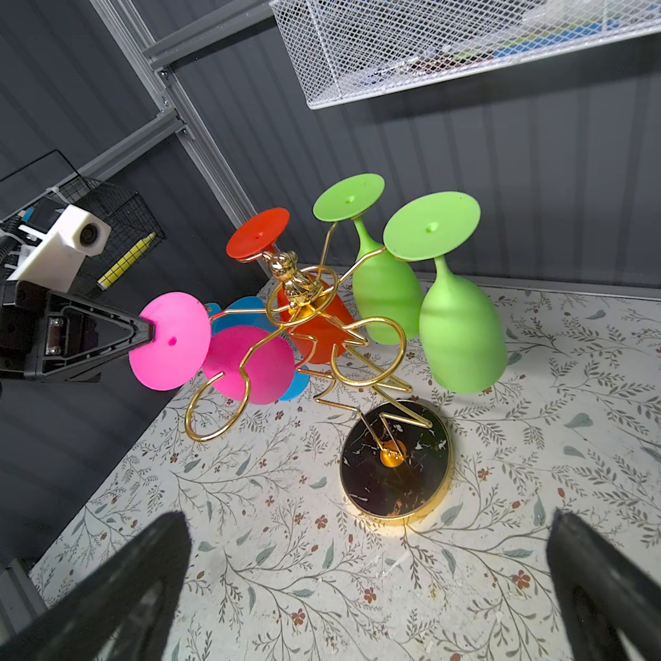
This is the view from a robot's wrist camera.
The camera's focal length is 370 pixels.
### How far sideways must you move the gripper to be aligned with the pink cup at pixel (x=269, y=368)? I need it in inches. Digits only. Positive means right.
-4.0

### how far do the fingers have to go forward to get to the pink cup at pixel (x=269, y=368)
I need it in inches. Digits only.
10.6

